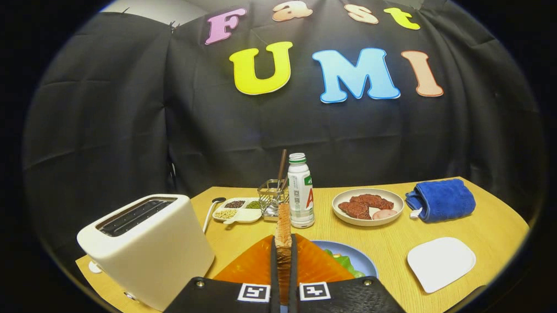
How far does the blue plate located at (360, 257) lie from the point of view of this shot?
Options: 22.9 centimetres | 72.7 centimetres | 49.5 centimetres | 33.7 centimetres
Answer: 22.9 centimetres
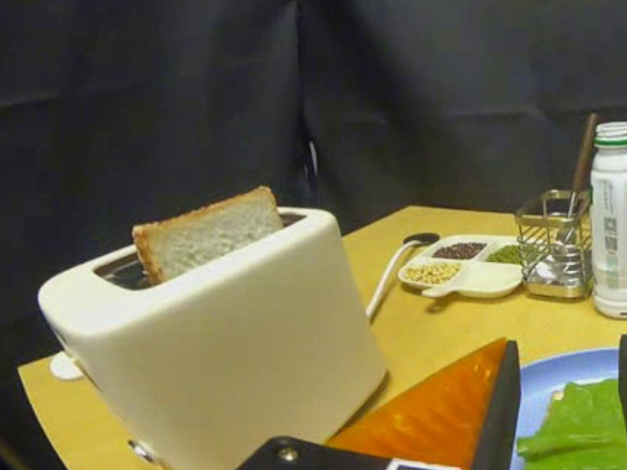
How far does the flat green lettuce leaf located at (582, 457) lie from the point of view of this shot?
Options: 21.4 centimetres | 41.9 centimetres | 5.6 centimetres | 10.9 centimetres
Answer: 21.4 centimetres
